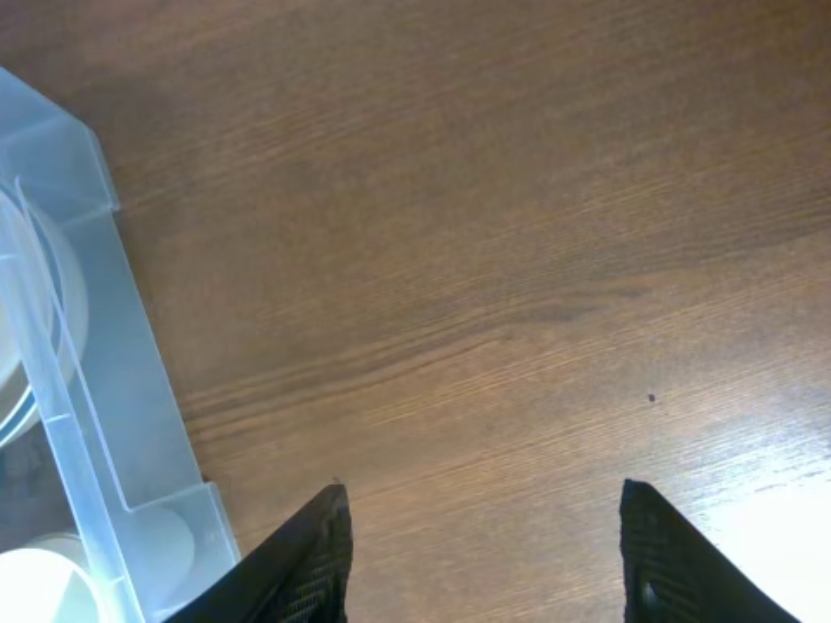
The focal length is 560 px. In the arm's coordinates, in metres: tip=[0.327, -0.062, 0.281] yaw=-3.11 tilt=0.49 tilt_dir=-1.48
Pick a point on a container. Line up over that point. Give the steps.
Container: at (99, 483)
Where the gripper would land: (487, 386)
Gap right in the picture ≈ -0.184 m
Gap up in the picture ≈ -0.038 m
Picture right, in the arm's axes = (cos(yaw), sin(yaw)) = (cos(-3.11), sin(-3.11)) = (-1.000, -0.032)
Picture up, in the arm's axes = (-sin(yaw), cos(yaw)) = (0.032, -1.000)
Move = gap right × picture right + gap up × picture up = -0.184 × (-1.000, -0.032) + (-0.038) × (0.032, -1.000) = (0.183, 0.044) m
Target = tip + move = (0.327, -0.062) + (0.183, 0.044) = (0.510, -0.018) m
Distance to move = √(0.183² + 0.044²) = 0.188 m
Lined up before the move (within 0.02 m)? 0.188 ≥ 0.02, so no
